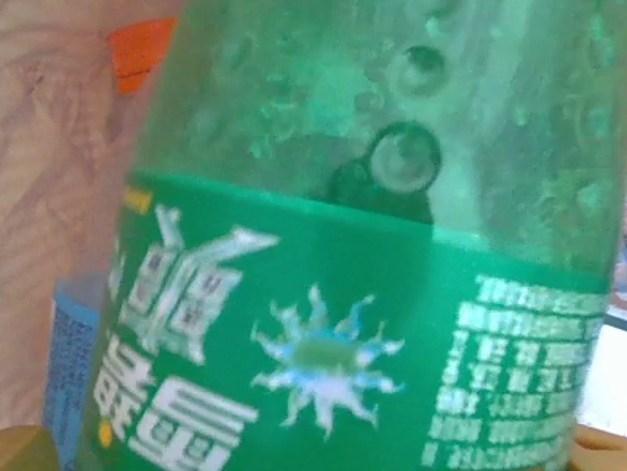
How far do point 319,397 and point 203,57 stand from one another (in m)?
0.039

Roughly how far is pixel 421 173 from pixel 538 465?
35mm

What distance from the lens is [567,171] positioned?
60mm

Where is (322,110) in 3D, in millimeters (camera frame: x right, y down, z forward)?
(1, -13, 57)

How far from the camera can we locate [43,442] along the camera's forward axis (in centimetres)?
8.7

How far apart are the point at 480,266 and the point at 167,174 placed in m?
0.033

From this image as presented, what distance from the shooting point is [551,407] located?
63mm

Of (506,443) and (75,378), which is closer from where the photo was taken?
(506,443)

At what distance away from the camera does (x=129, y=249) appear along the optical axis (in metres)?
0.062

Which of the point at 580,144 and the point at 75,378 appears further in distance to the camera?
the point at 75,378

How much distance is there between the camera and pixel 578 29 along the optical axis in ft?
0.202

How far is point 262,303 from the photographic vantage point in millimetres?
55

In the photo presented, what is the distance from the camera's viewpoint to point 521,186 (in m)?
0.058

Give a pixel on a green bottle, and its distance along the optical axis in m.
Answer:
(364, 326), 0.054 m

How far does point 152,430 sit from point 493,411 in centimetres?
3.5

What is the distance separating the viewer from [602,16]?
0.063m

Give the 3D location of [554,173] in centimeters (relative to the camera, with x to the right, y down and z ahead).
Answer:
(2.4, -0.6, 6.0)

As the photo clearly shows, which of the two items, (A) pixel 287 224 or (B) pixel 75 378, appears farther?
(B) pixel 75 378
